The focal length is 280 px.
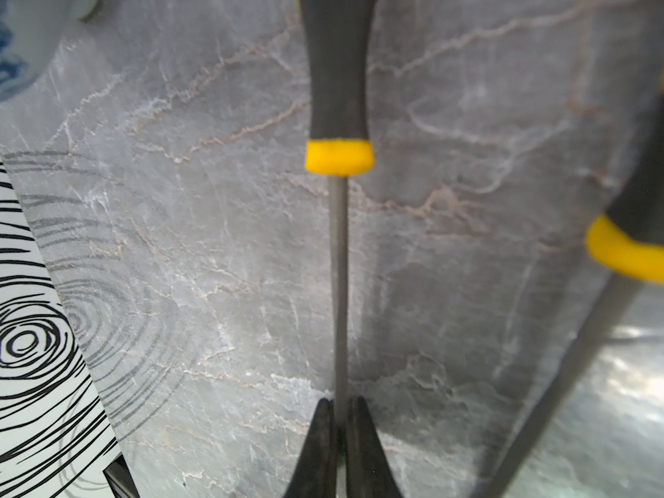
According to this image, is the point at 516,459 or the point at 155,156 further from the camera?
the point at 155,156

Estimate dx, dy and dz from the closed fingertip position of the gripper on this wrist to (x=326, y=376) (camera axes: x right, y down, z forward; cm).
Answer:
(-0.5, -1.0, 0.3)

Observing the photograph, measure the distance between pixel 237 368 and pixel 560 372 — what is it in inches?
4.52

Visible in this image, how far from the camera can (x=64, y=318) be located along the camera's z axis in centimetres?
27.8

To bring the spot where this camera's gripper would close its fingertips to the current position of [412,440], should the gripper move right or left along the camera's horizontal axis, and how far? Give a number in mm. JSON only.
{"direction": "right", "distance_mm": 23}

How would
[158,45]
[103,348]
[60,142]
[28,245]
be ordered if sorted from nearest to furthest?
[158,45] < [60,142] < [103,348] < [28,245]

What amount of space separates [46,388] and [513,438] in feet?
1.281

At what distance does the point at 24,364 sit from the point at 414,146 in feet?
1.234

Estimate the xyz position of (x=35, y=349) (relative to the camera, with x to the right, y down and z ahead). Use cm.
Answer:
(-27.3, 8.7, 26.4)

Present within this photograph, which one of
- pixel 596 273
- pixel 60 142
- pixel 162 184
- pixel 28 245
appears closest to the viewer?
pixel 596 273

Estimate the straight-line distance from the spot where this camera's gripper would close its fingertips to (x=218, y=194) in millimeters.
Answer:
80

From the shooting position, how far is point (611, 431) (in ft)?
0.191

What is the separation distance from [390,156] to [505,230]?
0.029m

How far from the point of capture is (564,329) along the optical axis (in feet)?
0.186

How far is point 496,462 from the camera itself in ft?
0.244

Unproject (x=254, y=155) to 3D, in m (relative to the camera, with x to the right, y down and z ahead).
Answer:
(-0.023, -0.026, 0.083)

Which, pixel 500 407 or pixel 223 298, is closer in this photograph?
pixel 500 407

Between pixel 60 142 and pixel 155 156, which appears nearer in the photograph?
pixel 155 156

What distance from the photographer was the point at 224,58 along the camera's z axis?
0.254 ft

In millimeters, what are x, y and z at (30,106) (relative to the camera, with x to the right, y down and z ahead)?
(-146, -65, 140)

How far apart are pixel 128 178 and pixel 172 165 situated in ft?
0.106

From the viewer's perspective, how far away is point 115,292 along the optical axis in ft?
0.531

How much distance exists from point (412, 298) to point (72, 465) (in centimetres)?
43.2

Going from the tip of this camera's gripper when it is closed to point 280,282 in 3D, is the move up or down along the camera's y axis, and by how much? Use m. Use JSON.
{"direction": "up", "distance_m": 0.041}

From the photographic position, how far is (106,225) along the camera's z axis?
0.464ft

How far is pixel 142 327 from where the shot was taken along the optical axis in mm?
159

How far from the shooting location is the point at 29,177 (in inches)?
6.64
